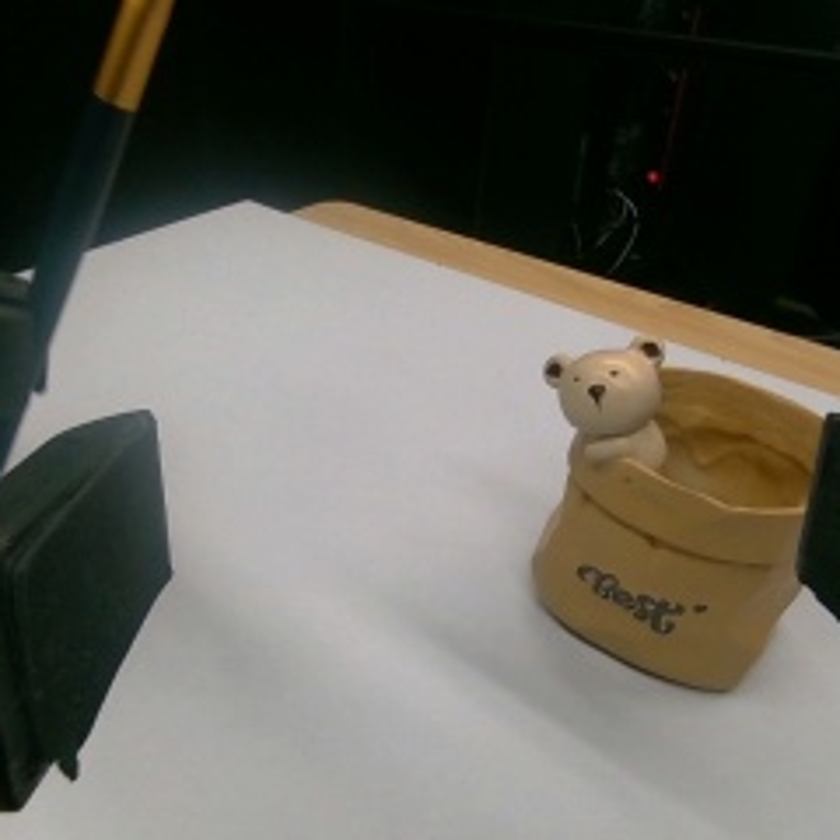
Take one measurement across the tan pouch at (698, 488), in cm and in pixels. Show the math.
True size ≈ 9.7 cm
Opposite edges: (630, 664), (740, 384)
Apparent size = √((740 - 630)² + (664 - 384)²) = 301 px
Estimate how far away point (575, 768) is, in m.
0.218
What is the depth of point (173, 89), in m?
1.294
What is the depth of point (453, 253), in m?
0.594
